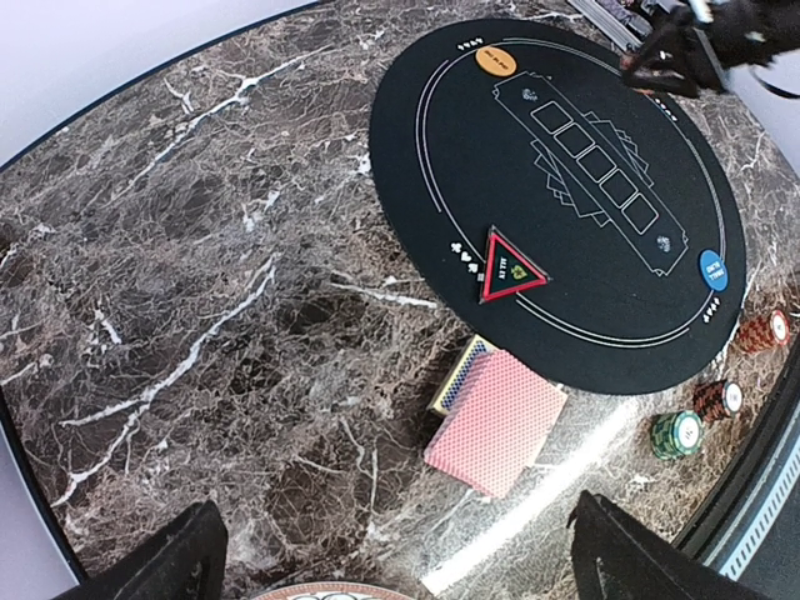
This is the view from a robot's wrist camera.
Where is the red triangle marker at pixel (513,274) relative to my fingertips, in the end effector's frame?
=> 10.0 centimeters to the right, 3.5 centimeters down and 26.9 centimeters forward.
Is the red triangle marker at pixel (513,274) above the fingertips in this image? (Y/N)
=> Y.
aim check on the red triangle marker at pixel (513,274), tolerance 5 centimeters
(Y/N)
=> N.
